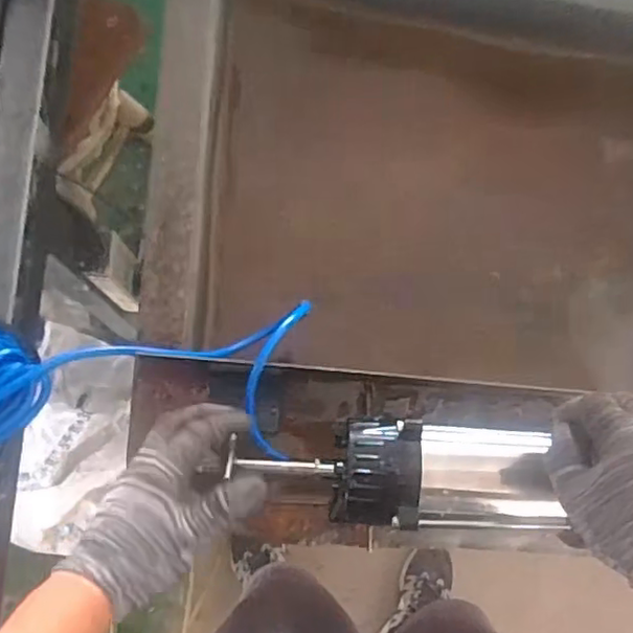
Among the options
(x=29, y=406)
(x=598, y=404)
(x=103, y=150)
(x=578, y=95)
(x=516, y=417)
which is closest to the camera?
(x=598, y=404)

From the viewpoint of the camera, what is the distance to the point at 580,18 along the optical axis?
0.78 metres

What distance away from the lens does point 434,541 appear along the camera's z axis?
1.829 feet

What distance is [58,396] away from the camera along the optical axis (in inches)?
44.05

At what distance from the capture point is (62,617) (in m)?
0.38

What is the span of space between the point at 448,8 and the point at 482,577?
1.09 m

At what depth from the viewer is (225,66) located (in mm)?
752

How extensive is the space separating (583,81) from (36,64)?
582 mm

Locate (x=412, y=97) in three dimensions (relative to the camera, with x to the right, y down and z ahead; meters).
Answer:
(0.124, -0.258, 0.844)

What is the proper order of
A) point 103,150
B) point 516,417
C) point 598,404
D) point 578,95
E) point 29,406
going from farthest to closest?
1. point 103,150
2. point 578,95
3. point 516,417
4. point 29,406
5. point 598,404

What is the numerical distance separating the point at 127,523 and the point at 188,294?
0.25 metres

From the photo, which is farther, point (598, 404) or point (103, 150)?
point (103, 150)

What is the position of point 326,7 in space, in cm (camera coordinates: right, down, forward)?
(1.9, -34.5, 83.0)

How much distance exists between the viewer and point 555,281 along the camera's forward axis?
2.681 ft

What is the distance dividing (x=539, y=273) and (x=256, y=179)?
14.55 inches

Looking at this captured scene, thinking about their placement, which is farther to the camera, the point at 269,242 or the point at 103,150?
the point at 103,150

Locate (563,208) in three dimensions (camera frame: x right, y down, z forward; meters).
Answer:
(0.315, -0.131, 0.824)

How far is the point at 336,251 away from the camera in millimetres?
860

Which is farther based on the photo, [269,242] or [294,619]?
[269,242]

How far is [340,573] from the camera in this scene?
49.96 inches

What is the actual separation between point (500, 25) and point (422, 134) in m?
0.14

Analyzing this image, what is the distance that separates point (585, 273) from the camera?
0.81 metres

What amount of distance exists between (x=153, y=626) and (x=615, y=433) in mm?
1083
